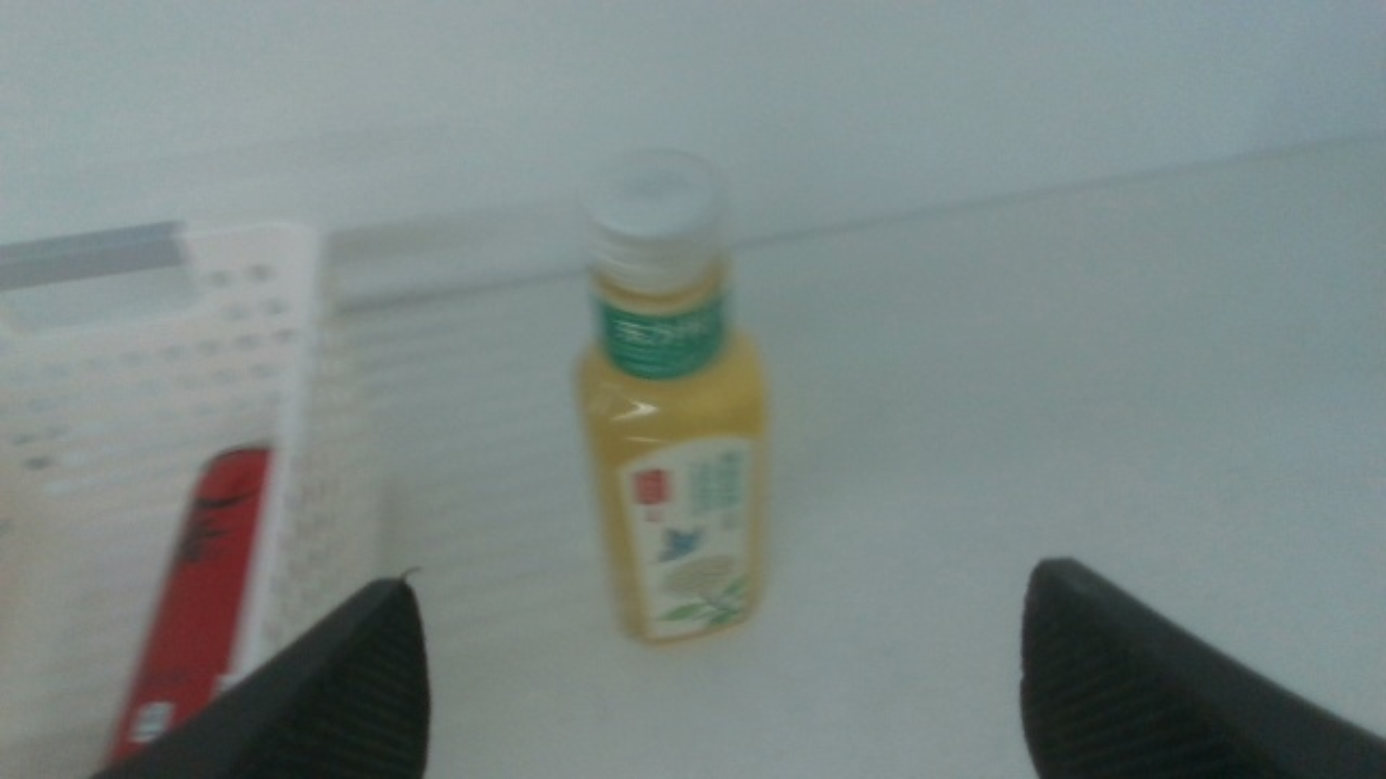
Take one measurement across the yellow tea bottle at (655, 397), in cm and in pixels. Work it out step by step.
True size ≈ 6.0 cm
Opposite edges: (579, 411), (764, 377)
Apparent size = sqrt((764 - 579)^2 + (411 - 377)^2) = 188 px
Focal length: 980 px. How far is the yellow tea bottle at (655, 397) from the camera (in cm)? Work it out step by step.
Depth = focal length * true size / apparent size = 980 * 6.0 / 188 = 31.3 cm
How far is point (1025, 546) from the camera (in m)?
0.432
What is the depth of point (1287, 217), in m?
0.575
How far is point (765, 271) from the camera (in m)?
0.576
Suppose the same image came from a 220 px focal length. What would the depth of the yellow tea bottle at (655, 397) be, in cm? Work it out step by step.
Depth = focal length * true size / apparent size = 220 * 6.0 / 188 = 7.0 cm
